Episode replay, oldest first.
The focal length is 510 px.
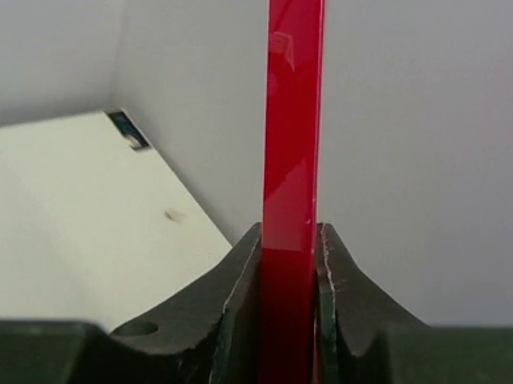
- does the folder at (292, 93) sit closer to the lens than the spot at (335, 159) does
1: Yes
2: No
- 1
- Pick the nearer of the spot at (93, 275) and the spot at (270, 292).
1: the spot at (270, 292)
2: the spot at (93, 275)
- 1
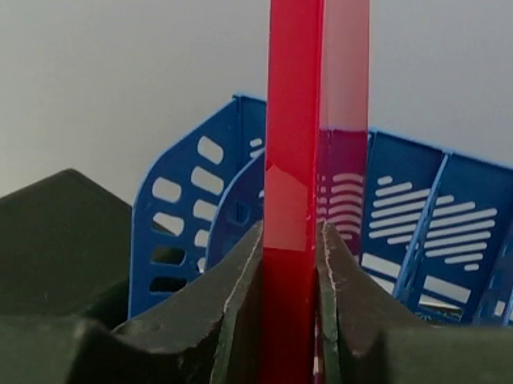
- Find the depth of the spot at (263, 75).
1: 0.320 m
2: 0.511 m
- 2
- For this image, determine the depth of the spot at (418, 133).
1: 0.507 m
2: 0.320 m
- 1
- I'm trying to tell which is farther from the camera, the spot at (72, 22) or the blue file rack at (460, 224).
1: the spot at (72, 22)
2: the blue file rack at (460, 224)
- 1
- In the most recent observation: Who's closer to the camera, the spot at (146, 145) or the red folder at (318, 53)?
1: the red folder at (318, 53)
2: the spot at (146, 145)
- 1
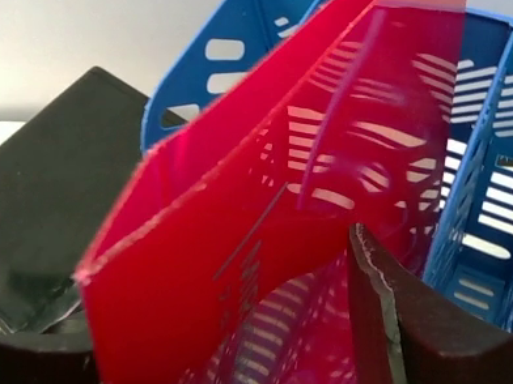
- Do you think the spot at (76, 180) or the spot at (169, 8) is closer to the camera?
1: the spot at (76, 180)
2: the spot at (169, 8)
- 1
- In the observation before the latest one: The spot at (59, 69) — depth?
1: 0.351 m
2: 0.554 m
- 2
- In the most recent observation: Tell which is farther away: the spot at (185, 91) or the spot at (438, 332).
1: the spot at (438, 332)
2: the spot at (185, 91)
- 2
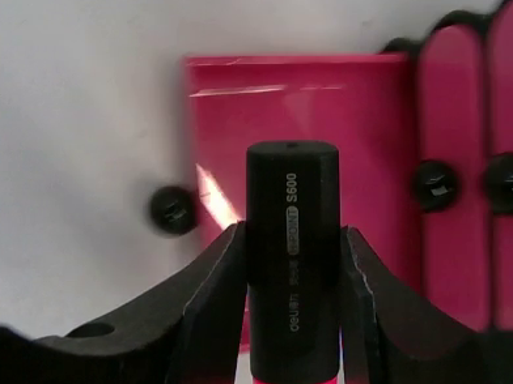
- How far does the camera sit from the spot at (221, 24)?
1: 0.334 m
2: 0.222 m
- 1
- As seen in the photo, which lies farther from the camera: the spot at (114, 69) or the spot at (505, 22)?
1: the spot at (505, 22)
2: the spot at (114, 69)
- 2
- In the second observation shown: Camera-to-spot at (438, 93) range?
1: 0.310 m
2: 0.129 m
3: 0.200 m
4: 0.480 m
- 4
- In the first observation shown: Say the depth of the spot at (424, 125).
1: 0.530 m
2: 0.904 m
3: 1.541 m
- 1
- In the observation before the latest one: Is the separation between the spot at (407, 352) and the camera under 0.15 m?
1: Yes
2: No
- 1
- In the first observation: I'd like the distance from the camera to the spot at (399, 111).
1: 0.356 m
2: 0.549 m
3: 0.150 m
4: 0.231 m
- 2
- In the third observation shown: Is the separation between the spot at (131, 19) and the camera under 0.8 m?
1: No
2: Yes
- 2
